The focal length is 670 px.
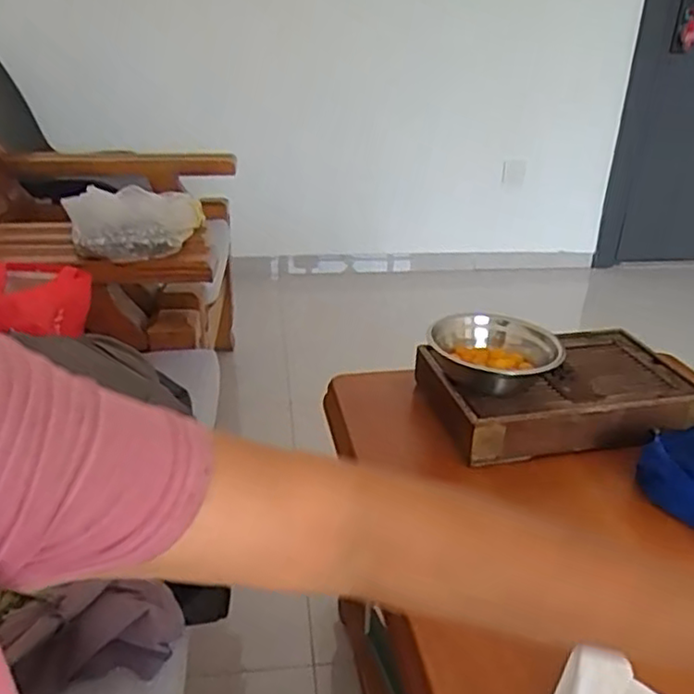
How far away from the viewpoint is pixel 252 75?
194.9 cm

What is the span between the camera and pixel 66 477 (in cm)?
23.8

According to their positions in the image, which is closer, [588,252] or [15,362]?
[15,362]

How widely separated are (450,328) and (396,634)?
1.466 ft

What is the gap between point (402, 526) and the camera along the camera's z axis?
0.303 metres

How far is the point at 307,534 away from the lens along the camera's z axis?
295 millimetres

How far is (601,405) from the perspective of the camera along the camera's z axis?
0.808 metres

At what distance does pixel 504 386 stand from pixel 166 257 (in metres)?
0.572

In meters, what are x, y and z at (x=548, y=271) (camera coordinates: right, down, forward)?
(0.817, -0.306, 2.702)

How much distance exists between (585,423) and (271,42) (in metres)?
1.299

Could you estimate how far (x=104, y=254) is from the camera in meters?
1.048

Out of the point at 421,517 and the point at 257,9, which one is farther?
the point at 257,9

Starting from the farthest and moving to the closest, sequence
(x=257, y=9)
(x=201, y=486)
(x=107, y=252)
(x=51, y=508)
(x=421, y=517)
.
(x=257, y=9) > (x=107, y=252) > (x=421, y=517) > (x=201, y=486) > (x=51, y=508)

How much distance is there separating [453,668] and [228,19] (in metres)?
1.557

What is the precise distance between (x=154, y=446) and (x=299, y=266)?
8.043 ft

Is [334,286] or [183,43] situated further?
[334,286]

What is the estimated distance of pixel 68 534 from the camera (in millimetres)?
239

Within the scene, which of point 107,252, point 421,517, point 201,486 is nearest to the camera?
point 201,486

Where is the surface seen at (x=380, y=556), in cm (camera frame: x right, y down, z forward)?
(1.5, 9.5, 30.3)

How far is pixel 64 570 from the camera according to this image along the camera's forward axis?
0.823ft

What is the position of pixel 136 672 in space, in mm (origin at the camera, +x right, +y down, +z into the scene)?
(-185, 286, 585)

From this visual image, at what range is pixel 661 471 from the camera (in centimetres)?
73.6

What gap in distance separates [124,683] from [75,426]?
0.436 m
